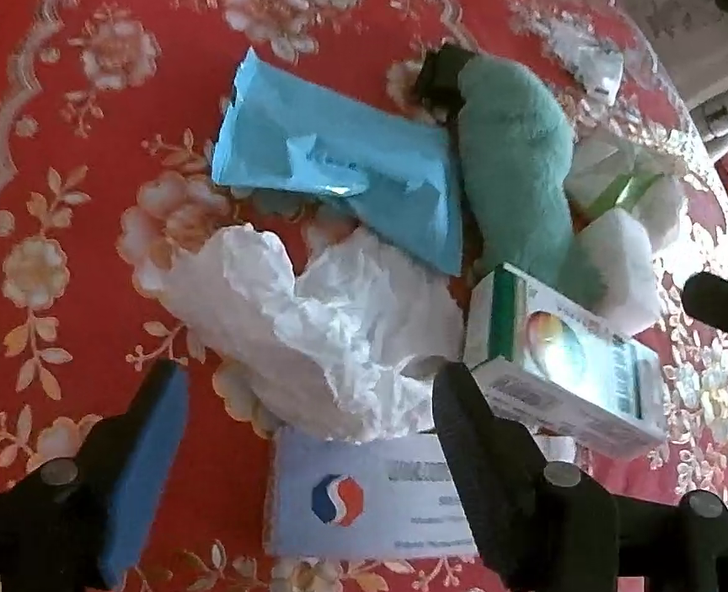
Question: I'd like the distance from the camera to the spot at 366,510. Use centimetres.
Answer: about 16.1 cm

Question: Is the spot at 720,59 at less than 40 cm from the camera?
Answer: nope

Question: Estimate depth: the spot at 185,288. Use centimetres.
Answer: about 16.8 cm

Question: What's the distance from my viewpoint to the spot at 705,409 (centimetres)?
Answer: about 26.2 cm

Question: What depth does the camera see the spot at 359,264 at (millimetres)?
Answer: about 208 mm

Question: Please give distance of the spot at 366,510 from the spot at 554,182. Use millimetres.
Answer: about 160 mm

